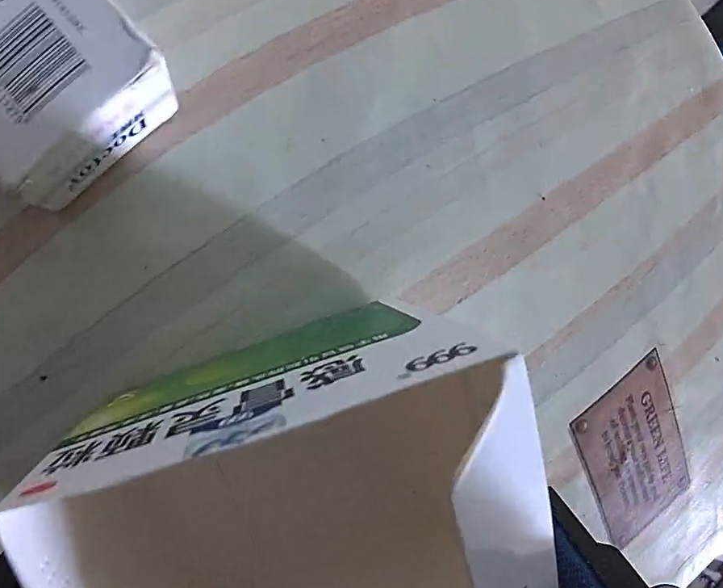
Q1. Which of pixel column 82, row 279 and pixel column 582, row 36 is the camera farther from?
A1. pixel column 582, row 36

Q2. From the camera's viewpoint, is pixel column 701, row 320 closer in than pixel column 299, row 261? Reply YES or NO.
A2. NO

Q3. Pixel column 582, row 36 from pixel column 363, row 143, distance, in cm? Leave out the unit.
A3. 9.6

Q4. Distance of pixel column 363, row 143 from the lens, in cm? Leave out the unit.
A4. 13.7

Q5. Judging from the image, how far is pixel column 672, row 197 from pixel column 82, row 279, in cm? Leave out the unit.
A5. 20.5

